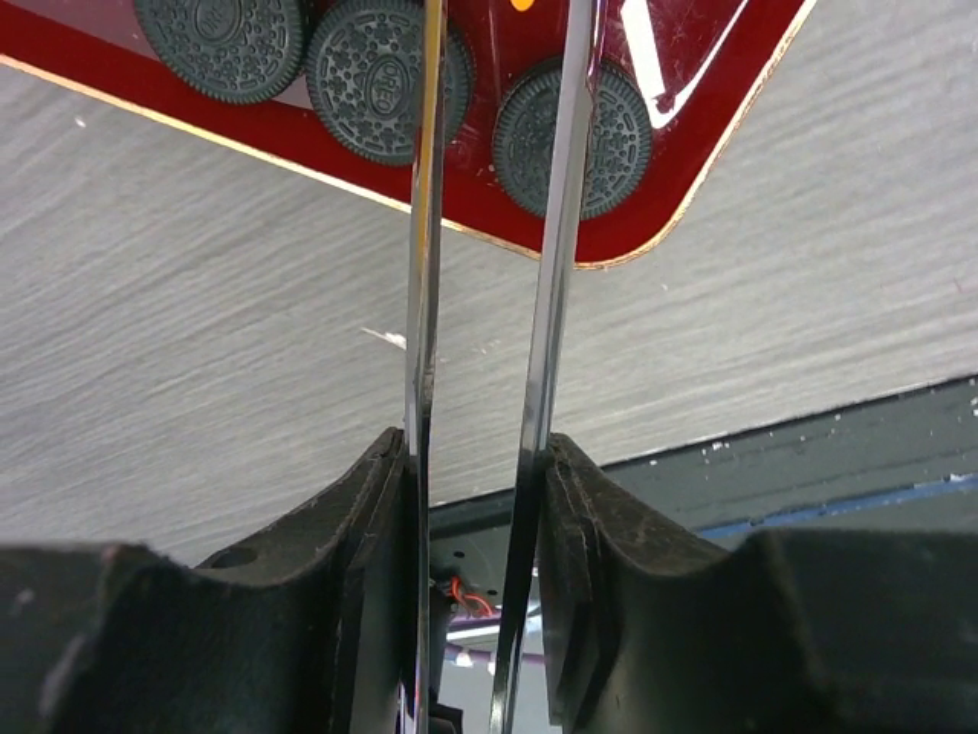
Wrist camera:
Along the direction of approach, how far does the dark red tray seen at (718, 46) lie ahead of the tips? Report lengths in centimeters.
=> The forward distance from the fingertips along the approach axis to the dark red tray seen at (718, 46) is 8.3 cm.
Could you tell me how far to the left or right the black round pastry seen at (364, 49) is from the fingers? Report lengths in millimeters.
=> The left/right gap between the gripper fingers and the black round pastry seen at (364, 49) measures 29 mm to the left.
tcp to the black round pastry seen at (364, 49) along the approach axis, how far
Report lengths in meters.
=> Projected onto the approach axis, the distance from the fingertips to the black round pastry seen at (364, 49) comes to 0.084 m.
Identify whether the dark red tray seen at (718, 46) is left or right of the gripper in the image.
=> In the photo, the dark red tray seen at (718, 46) is found to the right of the gripper.
